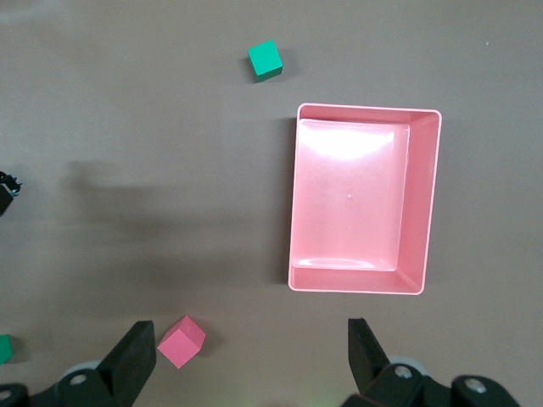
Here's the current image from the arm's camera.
The image puts the green cube at x=264, y=60 at a depth of 57.5 cm.
In this image, the depth of the red cube at x=181, y=342 is roughly 62.4 cm.
The width of the green cube at x=264, y=60 is 5.2 cm.
